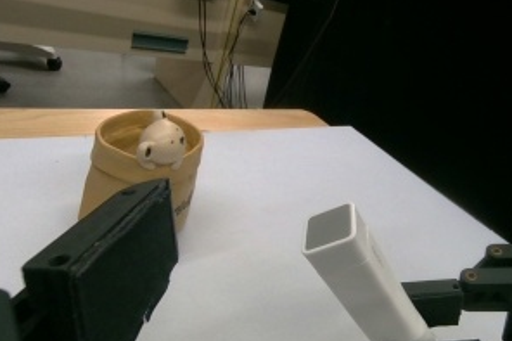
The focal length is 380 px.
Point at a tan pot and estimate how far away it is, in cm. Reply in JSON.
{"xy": [116, 173], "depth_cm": 23.2}
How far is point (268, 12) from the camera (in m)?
1.60
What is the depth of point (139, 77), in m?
1.99
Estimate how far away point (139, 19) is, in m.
1.32
